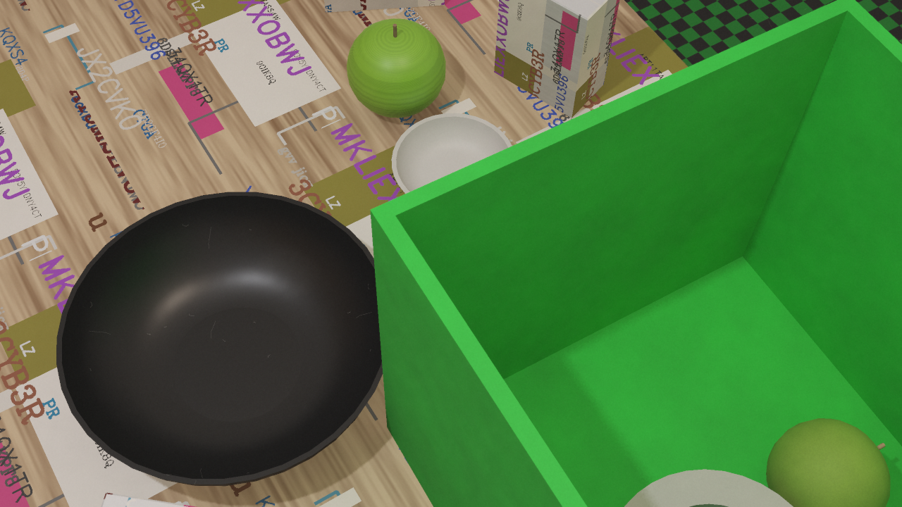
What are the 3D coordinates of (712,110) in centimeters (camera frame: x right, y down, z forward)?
(12.6, -6.9, 54.8)

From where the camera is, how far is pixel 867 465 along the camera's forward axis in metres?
0.58

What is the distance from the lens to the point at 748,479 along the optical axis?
591 millimetres

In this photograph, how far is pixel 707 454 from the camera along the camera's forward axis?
0.65 meters

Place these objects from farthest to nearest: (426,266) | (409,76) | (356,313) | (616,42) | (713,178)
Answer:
(616,42) → (409,76) → (356,313) → (713,178) → (426,266)

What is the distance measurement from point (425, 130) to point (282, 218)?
12.4 cm

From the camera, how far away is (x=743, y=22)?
191.6 centimetres

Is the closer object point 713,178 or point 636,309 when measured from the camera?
point 713,178

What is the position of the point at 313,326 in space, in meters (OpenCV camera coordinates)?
(-0.083, 0.044, 0.688)

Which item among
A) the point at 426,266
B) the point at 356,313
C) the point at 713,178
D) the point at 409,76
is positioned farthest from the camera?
the point at 409,76

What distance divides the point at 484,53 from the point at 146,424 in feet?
1.17

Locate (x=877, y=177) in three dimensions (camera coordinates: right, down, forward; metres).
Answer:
(0.215, -0.038, 0.573)

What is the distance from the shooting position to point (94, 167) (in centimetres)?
75.7

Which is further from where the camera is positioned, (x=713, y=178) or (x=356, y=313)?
(x=356, y=313)

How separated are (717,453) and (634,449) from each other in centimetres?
4.8

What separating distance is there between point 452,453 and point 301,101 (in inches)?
13.56

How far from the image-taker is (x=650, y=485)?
1.929 ft

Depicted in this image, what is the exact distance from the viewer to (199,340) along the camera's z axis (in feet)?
2.24

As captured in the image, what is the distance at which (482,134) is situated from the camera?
760 mm

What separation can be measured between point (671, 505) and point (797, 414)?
0.13 metres

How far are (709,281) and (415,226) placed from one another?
28.9 cm

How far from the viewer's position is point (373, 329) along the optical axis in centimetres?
66.1

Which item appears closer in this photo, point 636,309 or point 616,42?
point 636,309
